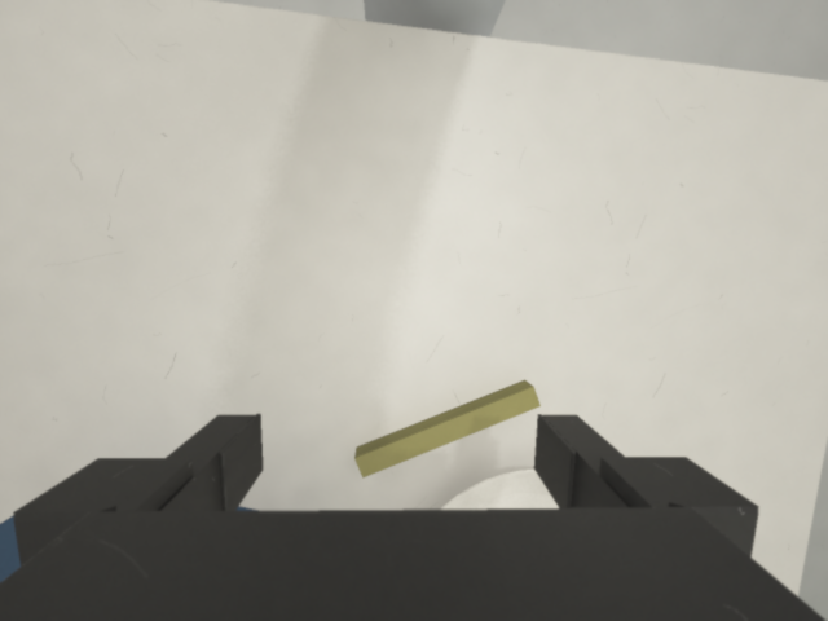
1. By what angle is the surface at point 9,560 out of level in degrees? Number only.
90
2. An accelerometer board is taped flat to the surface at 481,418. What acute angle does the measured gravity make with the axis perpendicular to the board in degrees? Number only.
0
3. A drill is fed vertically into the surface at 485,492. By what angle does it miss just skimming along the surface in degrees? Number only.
62
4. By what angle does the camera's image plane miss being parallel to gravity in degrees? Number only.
83
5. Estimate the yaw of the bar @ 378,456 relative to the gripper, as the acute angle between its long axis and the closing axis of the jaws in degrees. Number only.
22
